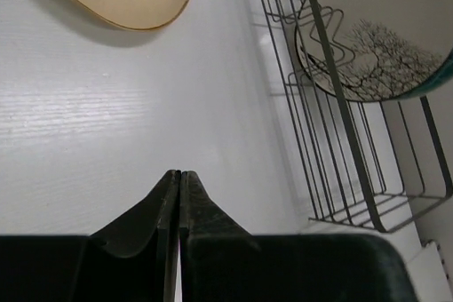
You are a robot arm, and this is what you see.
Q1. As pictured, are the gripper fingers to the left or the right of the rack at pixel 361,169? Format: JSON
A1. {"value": "left"}

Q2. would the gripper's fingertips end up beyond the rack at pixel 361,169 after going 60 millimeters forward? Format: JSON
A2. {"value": false}

